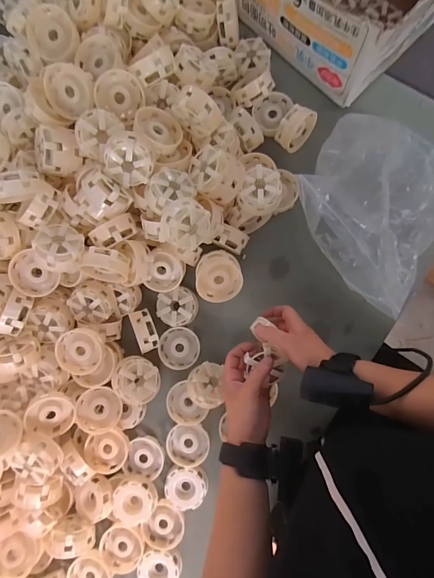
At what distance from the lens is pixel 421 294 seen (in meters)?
1.15

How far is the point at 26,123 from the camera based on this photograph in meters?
0.48

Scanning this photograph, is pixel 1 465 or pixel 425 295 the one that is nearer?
pixel 1 465

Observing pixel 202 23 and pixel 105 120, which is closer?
pixel 105 120

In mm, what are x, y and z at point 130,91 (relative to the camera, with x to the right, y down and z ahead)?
(-123, -283, 474)

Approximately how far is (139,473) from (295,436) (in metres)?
0.26

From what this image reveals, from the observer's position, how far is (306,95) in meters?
0.58

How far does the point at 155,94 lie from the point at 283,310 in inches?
14.24

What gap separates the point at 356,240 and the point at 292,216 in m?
0.13

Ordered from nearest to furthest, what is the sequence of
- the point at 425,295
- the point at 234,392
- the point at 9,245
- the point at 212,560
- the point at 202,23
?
the point at 212,560 → the point at 234,392 → the point at 9,245 → the point at 202,23 → the point at 425,295

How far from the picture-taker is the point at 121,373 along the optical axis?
0.50 metres

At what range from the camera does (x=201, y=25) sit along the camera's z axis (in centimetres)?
54.2

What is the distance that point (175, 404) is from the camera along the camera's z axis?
54.2 centimetres

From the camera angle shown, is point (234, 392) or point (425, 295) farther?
point (425, 295)

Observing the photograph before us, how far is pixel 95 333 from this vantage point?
1.630ft

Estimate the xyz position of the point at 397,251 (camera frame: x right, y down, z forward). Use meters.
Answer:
(0.264, -0.055, 0.486)

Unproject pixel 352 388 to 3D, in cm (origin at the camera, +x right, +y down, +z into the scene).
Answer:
(14.2, 10.5, 34.8)

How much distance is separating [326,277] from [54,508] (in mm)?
560

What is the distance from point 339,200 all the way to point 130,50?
0.41 m

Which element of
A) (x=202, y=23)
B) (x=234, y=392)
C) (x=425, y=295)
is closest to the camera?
(x=234, y=392)

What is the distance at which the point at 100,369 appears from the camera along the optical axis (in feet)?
1.70

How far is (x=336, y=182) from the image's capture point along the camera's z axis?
1.698ft

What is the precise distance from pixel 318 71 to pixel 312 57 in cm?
2.4
